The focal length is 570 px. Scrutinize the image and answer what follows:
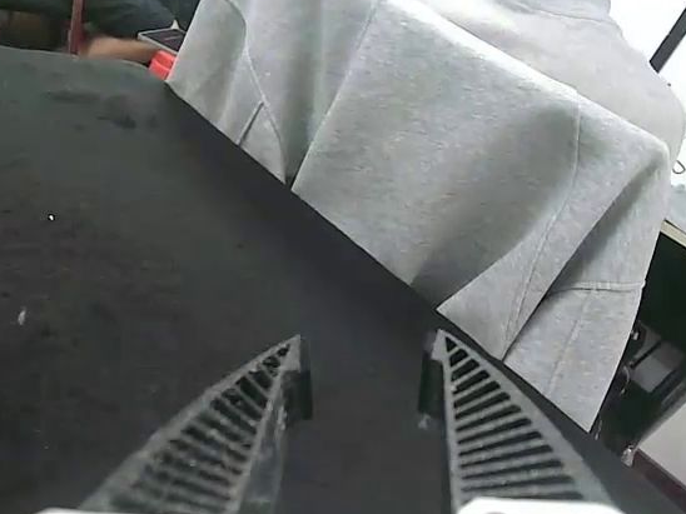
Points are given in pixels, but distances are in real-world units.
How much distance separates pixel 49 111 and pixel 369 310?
1.057 ft

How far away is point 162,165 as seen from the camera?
0.50 m

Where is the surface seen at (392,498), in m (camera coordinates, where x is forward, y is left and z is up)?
(0.322, -0.028, -0.136)

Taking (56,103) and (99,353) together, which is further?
(56,103)

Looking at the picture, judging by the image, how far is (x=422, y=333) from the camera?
458mm

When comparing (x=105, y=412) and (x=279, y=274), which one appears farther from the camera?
(x=279, y=274)

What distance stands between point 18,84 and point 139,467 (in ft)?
1.71

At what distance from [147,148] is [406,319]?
0.899 feet

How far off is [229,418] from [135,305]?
27.6 cm

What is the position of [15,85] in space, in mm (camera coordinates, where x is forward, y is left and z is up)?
(504, 286, 150)

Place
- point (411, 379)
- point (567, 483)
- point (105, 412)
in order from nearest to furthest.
1. point (567, 483)
2. point (105, 412)
3. point (411, 379)

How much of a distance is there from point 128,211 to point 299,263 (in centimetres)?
13.6

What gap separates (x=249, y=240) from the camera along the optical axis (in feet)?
1.51

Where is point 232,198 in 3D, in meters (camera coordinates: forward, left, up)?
(0.501, 0.097, 0.052)

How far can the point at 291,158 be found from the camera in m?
0.61

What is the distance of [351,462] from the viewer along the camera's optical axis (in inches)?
12.99

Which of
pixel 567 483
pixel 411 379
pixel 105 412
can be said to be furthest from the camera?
pixel 411 379

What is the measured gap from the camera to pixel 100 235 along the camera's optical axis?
1.296 ft

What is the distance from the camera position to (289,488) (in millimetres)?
301

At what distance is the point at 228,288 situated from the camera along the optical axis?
0.41 meters

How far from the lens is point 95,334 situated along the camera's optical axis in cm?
32.8

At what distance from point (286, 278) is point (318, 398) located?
11.4 cm

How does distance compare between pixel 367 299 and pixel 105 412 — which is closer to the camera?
pixel 105 412
